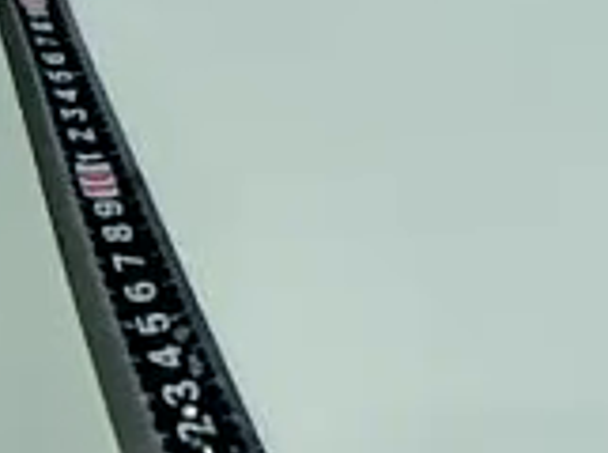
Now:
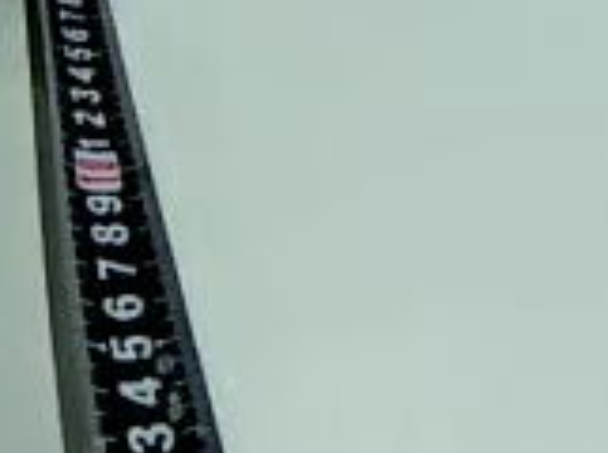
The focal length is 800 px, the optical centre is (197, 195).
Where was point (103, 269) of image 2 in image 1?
[119, 264]
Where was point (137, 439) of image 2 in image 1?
[170, 394]
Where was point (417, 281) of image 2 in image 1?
[370, 242]
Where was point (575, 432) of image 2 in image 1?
[509, 353]
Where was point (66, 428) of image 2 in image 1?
[109, 397]
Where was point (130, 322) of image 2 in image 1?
[149, 304]
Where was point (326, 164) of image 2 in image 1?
[284, 149]
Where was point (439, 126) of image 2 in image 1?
[374, 110]
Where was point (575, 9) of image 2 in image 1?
out of view
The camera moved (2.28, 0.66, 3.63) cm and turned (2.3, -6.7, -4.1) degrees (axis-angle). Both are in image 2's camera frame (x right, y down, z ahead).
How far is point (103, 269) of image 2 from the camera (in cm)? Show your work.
Same point in image 1: (119, 264)
Lens distortion: small
With the camera's turn undone = (119, 264) rotated by (-2.3, 6.7, 4.1) degrees = (207, 294)
Disparity in x = 207 - 103 = 104 px
Pixels from centre = 207 - 197 = 10 px
Depth = (focal length × move right - pixels from centre × move ahead) / disparity = (800 × 2.28 - 10 × 3.63) / 104 = (1824 - 36.3) / 104 = 1787.7 / 104 = 17.2 cm
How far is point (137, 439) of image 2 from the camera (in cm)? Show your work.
Same point in image 1: (170, 394)
Lens distortion: too large to triangulate
Depth by eye ≈ 13.3 cm
